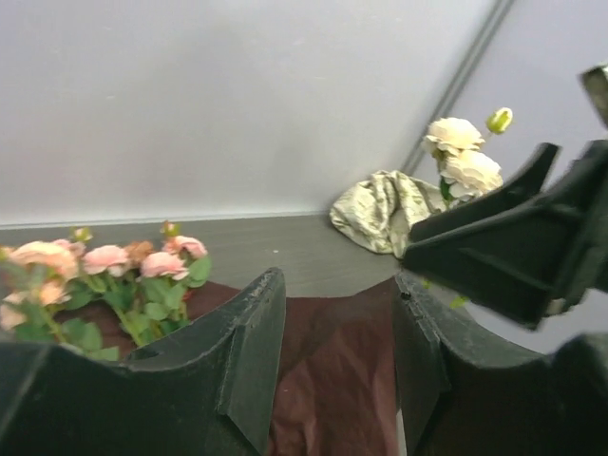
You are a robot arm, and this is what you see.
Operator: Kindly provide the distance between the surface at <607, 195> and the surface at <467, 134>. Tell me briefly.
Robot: That's roughly 32.6 cm.
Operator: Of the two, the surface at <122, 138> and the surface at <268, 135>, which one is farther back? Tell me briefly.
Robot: The farther one is the surface at <268, 135>.
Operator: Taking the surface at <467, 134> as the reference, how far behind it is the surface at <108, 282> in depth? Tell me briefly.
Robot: The surface at <108, 282> is 14.5 cm farther back.
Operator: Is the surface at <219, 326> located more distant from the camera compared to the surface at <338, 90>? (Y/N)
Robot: N
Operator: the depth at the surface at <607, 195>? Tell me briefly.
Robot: That's 17.6 cm.
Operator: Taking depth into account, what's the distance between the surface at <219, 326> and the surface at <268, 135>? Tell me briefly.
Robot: Close to 75.4 cm.
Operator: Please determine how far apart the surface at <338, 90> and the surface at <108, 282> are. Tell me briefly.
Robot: approx 53.7 cm
